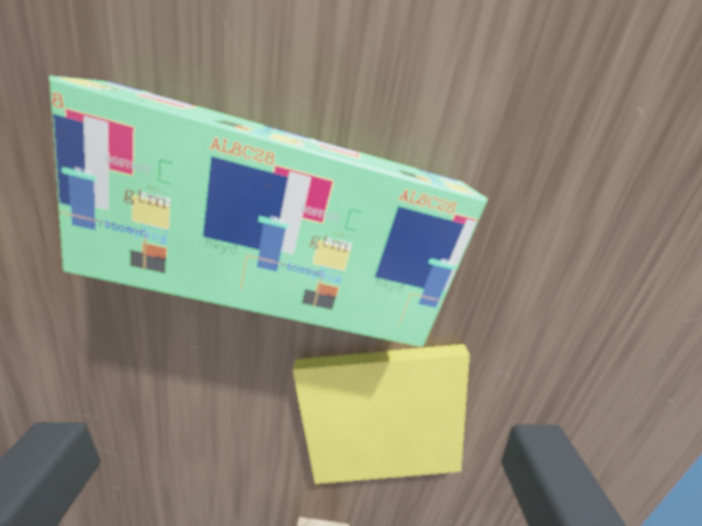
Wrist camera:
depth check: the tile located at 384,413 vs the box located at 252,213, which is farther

It's the tile.

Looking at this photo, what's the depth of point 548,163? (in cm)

I'd say 14.0 centimeters.

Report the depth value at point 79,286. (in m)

Its depth is about 0.157 meters.

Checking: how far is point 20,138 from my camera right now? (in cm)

It's about 13.1 centimeters away.

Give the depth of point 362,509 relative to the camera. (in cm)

Roughly 23.0 centimeters.

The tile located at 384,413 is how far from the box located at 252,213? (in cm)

Around 12.8 centimeters, point to point.

